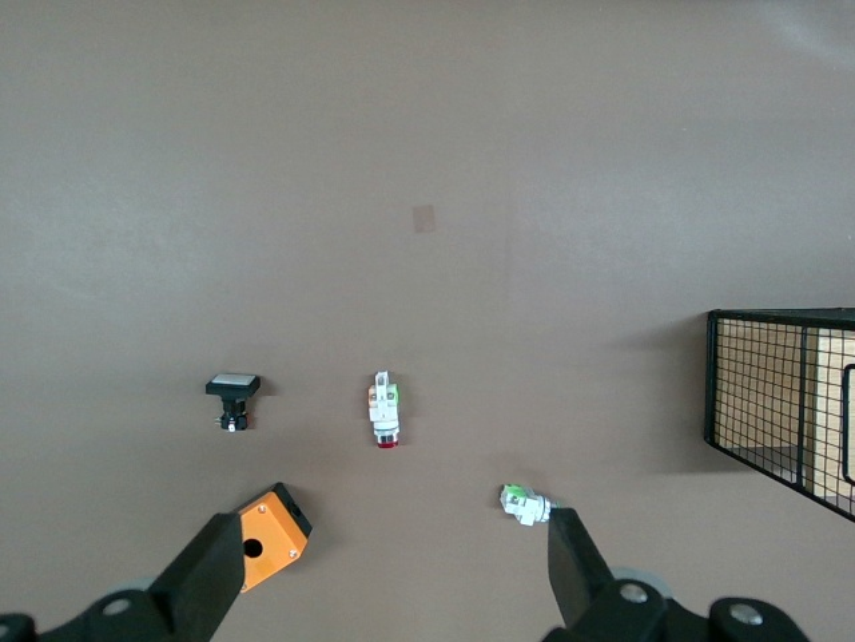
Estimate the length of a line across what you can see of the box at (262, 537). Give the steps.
True span ≈ 7.7 cm
Endpoints: (243, 506), (282, 568)
Apparent span = √((282 - 243)² + (568 - 506)²) = 73 px
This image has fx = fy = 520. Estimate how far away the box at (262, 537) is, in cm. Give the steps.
Depth = focal length × true span / apparent span = 520 × 7.7 / 73 = 54.8 cm
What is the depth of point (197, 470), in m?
0.60
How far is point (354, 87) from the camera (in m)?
0.57
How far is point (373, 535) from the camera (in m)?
0.61
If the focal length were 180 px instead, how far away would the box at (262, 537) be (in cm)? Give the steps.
Depth = focal length × true span / apparent span = 180 × 7.7 / 73 = 19.0 cm
